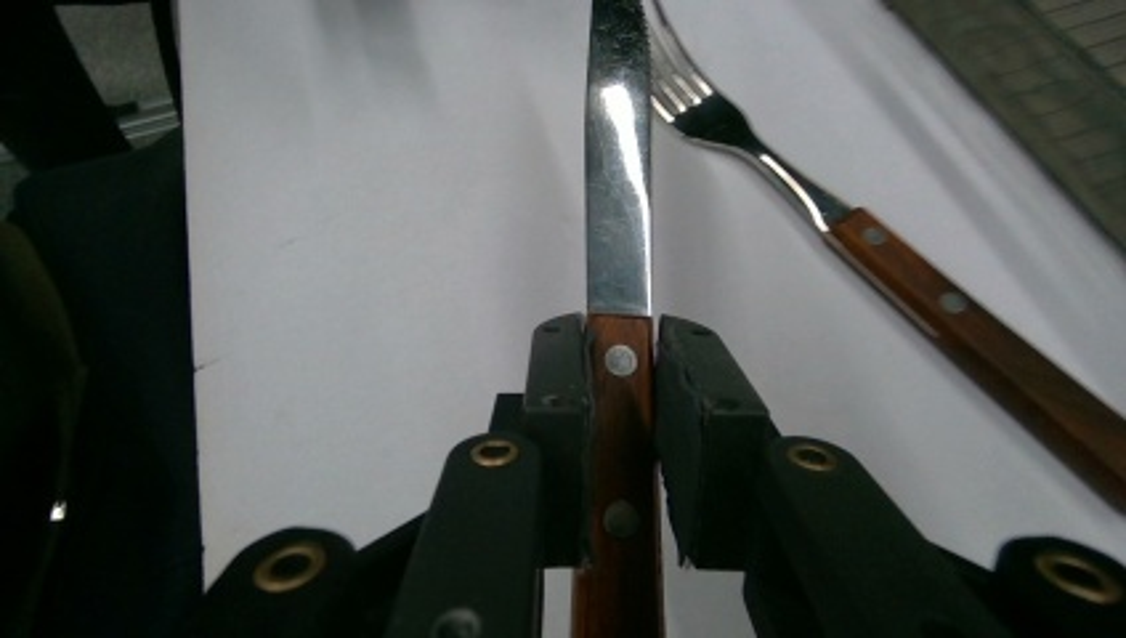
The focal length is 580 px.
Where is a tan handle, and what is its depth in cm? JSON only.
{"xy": [1076, 426], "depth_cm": 13.3}
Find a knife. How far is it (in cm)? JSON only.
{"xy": [614, 599], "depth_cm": 8.2}
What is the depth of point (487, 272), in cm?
17.2
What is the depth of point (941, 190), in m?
0.177
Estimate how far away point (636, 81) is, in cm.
10.9
